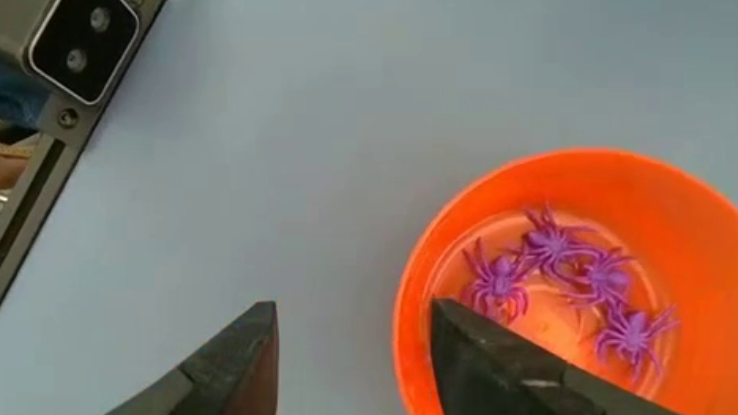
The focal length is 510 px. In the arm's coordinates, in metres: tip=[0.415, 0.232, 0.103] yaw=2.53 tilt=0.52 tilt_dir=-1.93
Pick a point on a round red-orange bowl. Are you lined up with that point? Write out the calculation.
Round red-orange bowl: at (590, 310)
Spot straight below the gripper: (363, 327)
Gap right in the image ≈ 0.086 m
Gap up in the image ≈ 0.008 m
Image right, in the arm's axes = (cos(yaw), sin(yaw)) = (cos(2.53), sin(2.53)) = (-0.819, 0.574)
Image up, in the arm's axes = (-sin(yaw), cos(yaw)) = (-0.574, -0.819)
Move = gap right × image right + gap up × image up = 0.086 × (-0.819, 0.574) + 0.008 × (-0.574, -0.819) = (-0.075, 0.043) m
New position = tip + move = (0.415, 0.232) + (-0.075, 0.043) = (0.340, 0.275) m
Length of the move = √((-0.075)² + 0.043²) = 0.086 m
Lined up (within 0.02 m)? 0.086 ≥ 0.02, so no
